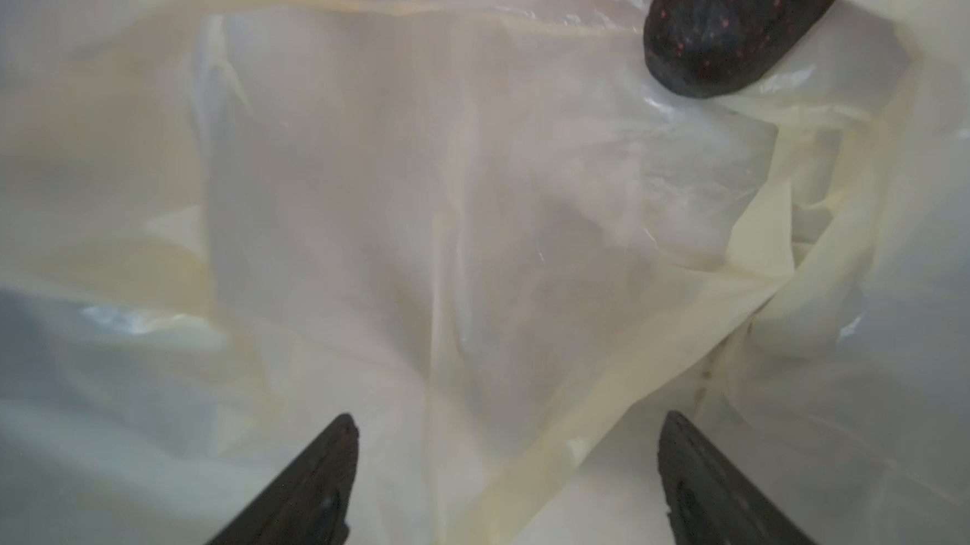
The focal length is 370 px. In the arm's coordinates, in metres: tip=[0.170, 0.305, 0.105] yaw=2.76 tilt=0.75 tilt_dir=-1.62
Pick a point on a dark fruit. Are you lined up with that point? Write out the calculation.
Dark fruit: pixel (726, 26)
Going straight down, the gripper lands at: (559, 377)
Offset right in the picture ≈ 0.072 m
Offset up in the picture ≈ 0.118 m
Picture right, in the arm's axes = (cos(yaw), sin(yaw)) = (cos(2.76), sin(2.76)) = (-0.928, 0.372)
Picture up, in the arm's axes = (-sin(yaw), cos(yaw)) = (-0.372, -0.928)
Move = offset right × picture right + offset up × picture up = 0.072 × (-0.928, 0.372) + 0.118 × (-0.372, -0.928) = (-0.111, -0.083) m
Goal = tip + move = (0.170, 0.305) + (-0.111, -0.083) = (0.059, 0.222) m
Length of the move = √((-0.111)² + (-0.083)²) = 0.139 m
Lined up (within 0.02 m)? 0.139 ≥ 0.02, so no
